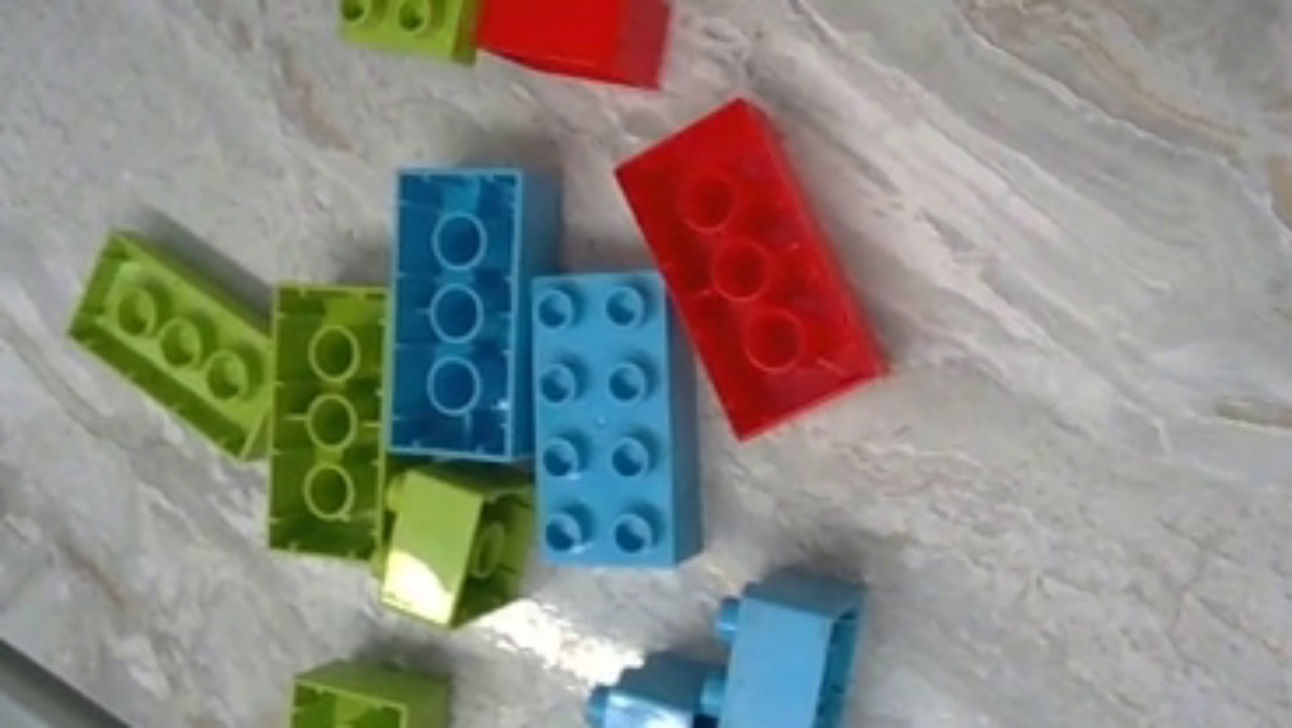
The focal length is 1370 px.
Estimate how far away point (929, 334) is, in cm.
29.0
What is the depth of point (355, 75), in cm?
33.6
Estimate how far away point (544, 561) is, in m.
0.322
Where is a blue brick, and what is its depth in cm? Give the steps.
Position in the image: (614, 376)
Endpoints: (608, 276), (622, 566)
Span in pixels = sqrt((622 - 608)**2 + (566 - 276)**2) = 290 px
Physical span ~ 6.2 cm
Depth = focal length * physical span / span in pixels = 1370 * 6.2 / 290 = 29.3 cm
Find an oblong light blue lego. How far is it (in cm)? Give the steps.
Position in the image: (474, 229)
Endpoints: (464, 460), (480, 170)
Span in pixels = sqrt((480 - 464)**2 + (460 - 170)**2) = 290 px
Physical span ~ 6.4 cm
Depth = focal length * physical span / span in pixels = 1370 * 6.4 / 290 = 30.2 cm
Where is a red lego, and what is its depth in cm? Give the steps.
Position in the image: (716, 201)
Endpoints: (681, 130), (814, 404)
Span in pixels = sqrt((814 - 681)**2 + (404 - 130)**2) = 305 px
Physical span ~ 6.3 cm
Depth = focal length * physical span / span in pixels = 1370 * 6.3 / 305 = 28.3 cm
